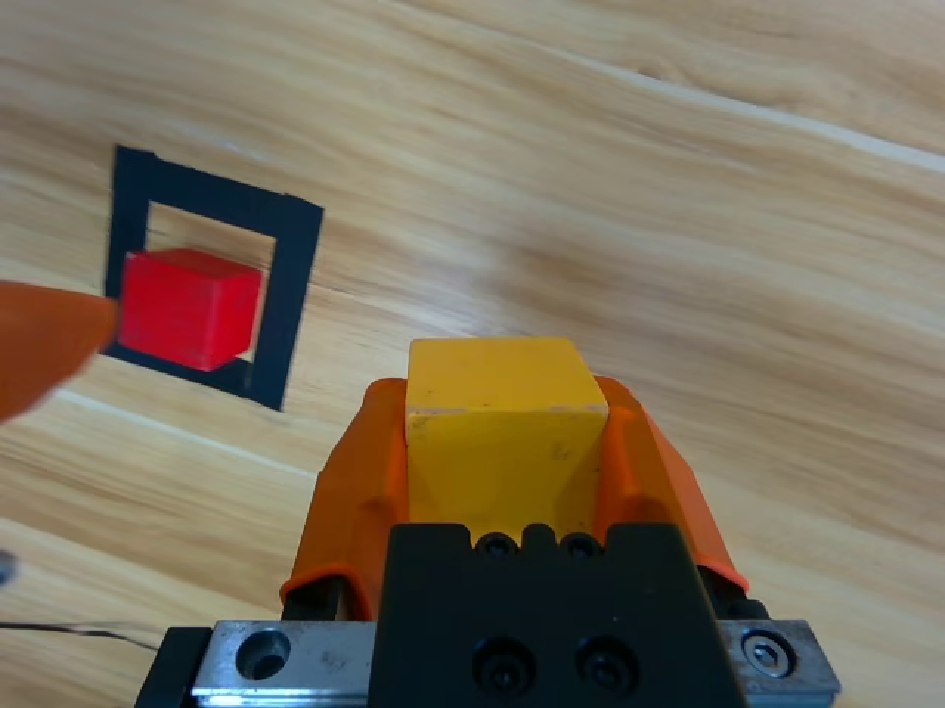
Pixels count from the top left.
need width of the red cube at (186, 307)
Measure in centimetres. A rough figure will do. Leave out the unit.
6
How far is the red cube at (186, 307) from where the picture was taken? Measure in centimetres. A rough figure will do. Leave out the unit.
24
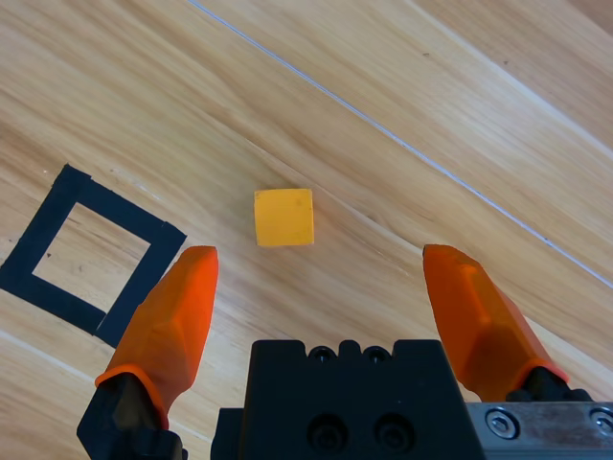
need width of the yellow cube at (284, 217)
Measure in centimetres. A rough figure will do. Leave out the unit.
4
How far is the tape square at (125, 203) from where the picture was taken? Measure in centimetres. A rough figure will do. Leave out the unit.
28
